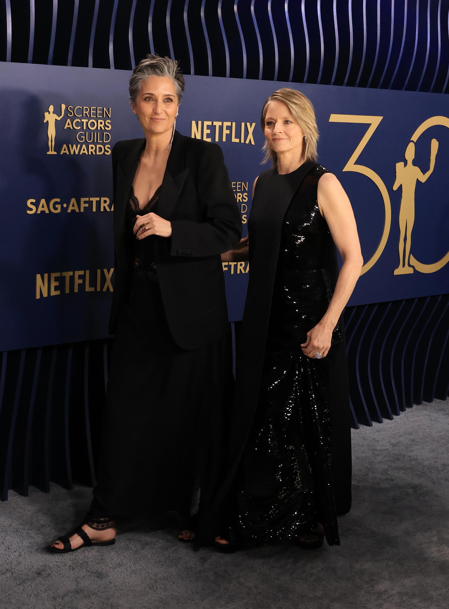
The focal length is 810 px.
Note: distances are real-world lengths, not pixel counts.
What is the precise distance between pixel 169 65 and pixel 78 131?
25.4 inches

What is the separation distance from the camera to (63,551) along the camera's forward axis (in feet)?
10.5

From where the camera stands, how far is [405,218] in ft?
15.8

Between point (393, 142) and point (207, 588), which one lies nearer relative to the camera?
point (207, 588)

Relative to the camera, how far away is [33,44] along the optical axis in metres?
3.35

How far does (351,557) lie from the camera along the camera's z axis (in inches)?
128

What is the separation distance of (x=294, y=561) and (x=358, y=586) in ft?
0.95

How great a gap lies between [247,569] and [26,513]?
1067 mm

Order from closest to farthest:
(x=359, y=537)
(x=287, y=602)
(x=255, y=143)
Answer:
(x=287, y=602), (x=359, y=537), (x=255, y=143)

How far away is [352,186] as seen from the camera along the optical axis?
448 cm

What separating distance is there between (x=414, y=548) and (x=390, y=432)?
1.47m

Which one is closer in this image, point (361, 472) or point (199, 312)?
point (199, 312)

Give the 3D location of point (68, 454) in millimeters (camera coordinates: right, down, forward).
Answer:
(-746, 714, 3857)

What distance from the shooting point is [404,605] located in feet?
9.52

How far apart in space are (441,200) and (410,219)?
12.5 inches

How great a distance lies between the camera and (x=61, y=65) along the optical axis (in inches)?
137

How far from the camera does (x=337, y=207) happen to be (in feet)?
9.79

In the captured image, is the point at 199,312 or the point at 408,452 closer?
the point at 199,312

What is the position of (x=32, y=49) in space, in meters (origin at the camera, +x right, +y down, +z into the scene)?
(-0.80, -1.06, 3.35)

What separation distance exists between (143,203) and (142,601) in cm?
146

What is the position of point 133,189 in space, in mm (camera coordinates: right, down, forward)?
(-351, -444, 3112)

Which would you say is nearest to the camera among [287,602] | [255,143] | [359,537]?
[287,602]

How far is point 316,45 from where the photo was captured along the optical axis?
433 cm
